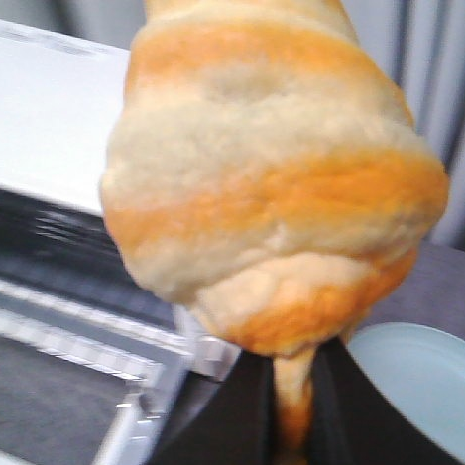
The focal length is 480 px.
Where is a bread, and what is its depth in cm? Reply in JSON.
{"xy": [275, 190], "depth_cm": 8.9}
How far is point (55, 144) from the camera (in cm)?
34.1
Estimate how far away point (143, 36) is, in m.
0.112
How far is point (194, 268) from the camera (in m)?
0.092
